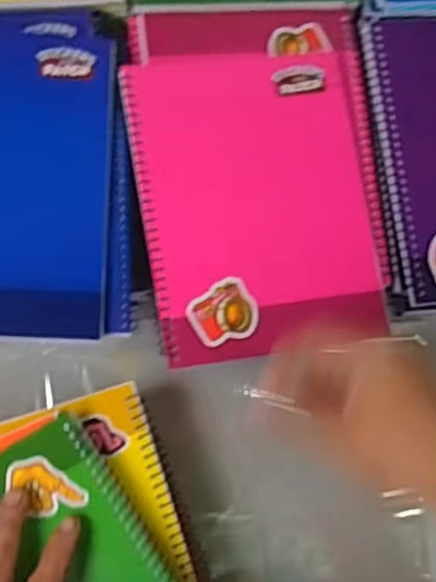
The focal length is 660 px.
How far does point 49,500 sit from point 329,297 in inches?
8.50

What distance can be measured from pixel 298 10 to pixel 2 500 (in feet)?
1.228

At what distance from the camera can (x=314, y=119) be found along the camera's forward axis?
1.499 feet

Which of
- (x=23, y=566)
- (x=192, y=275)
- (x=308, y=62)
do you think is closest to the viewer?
(x=23, y=566)

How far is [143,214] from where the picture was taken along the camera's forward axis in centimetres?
42.2

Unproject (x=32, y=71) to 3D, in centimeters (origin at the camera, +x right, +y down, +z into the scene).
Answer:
(-12.1, -13.9, 43.5)

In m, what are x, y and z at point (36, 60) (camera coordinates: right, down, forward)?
(-0.117, -0.145, 0.430)

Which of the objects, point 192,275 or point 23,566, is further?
point 192,275

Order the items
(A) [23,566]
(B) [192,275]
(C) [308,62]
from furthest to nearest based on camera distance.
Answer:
1. (C) [308,62]
2. (B) [192,275]
3. (A) [23,566]

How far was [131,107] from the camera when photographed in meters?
0.435

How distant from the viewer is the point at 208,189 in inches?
17.03

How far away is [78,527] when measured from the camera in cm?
36.2

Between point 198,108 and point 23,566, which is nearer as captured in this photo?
point 23,566

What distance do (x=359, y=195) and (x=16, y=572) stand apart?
0.320 m

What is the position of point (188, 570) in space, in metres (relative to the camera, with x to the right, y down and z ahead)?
(-0.018, 0.172, 0.385)

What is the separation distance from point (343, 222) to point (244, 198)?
68 mm

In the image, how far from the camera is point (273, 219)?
439 millimetres

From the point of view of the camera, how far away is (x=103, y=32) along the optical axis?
1.503ft

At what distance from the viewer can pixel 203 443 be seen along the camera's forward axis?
449 mm

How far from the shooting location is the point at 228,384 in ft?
1.495

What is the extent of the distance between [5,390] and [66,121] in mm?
182

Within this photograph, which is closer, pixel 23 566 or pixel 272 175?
pixel 23 566

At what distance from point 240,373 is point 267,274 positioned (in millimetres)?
75
